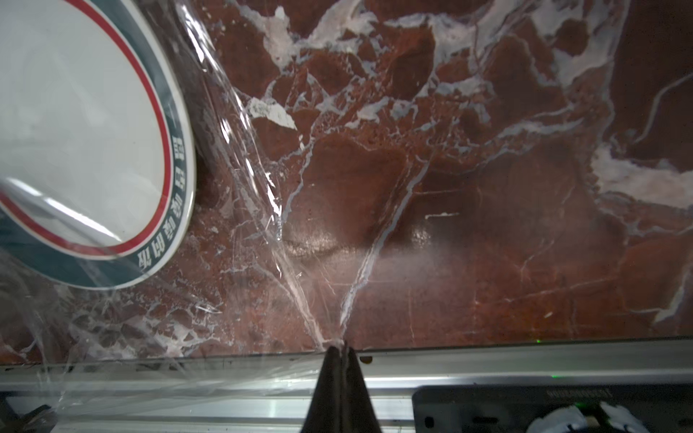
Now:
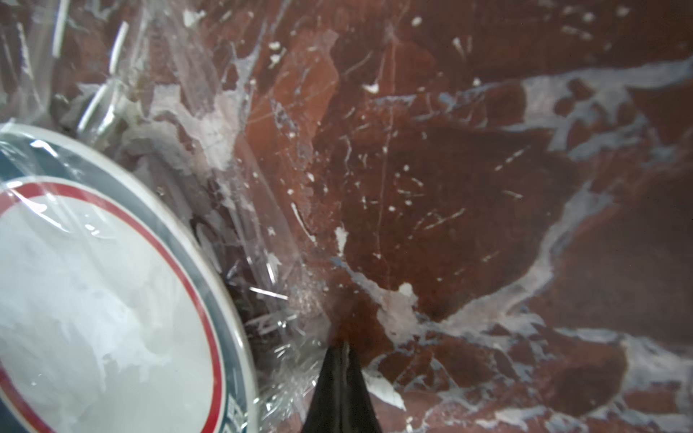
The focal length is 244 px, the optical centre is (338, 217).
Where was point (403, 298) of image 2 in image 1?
[279, 22]
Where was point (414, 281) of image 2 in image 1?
[284, 3]
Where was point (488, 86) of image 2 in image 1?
out of view
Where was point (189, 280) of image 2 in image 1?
[114, 28]
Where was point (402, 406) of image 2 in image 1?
[294, 126]
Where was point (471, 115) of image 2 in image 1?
out of view
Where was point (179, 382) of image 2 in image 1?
[128, 145]
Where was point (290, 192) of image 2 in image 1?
out of view
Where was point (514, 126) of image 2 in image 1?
out of view
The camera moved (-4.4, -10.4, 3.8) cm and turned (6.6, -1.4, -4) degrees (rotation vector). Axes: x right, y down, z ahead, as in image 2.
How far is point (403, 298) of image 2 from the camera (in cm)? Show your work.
In image 1: (279, 22)
Lens distortion: small, but non-square pixels can throw off triangulation
Depth ≈ 9.0 cm
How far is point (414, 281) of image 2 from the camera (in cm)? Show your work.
In image 1: (284, 3)
Lens distortion: small, but non-square pixels can throw off triangulation
Depth ≈ 8.8 cm
